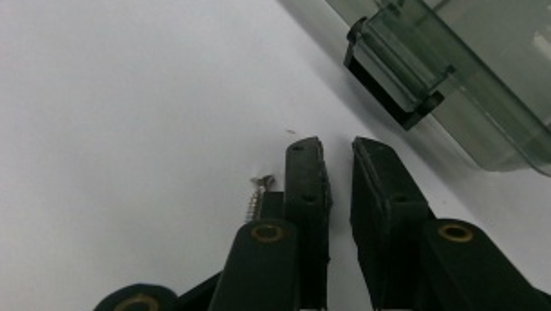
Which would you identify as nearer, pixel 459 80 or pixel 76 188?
pixel 459 80

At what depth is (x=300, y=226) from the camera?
0.242ft

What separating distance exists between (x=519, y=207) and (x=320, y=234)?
66 millimetres

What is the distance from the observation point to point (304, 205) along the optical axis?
74mm

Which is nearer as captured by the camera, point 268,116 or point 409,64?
point 409,64

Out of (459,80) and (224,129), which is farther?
(224,129)

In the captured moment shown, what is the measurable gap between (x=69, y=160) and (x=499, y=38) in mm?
133

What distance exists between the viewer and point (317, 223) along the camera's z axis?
0.074m

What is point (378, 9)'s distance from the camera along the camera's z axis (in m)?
0.083

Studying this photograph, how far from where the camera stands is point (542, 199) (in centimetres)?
10.4

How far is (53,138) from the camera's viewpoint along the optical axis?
12.2 centimetres

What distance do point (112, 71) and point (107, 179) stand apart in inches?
1.31

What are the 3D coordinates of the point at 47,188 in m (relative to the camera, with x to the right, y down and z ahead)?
(-0.067, 0.010, 0.120)

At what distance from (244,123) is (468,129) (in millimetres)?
61

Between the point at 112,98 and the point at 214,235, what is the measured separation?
5.2 centimetres

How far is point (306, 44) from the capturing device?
117 millimetres

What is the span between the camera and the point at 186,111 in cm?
11.9

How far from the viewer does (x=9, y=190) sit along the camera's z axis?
0.122 m

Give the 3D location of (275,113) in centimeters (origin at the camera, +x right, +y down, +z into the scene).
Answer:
(0.0, -1.3, 11.5)

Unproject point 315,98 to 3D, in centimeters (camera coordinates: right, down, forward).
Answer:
(1.2, -1.7, 11.5)

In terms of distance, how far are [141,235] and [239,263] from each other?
0.062 metres
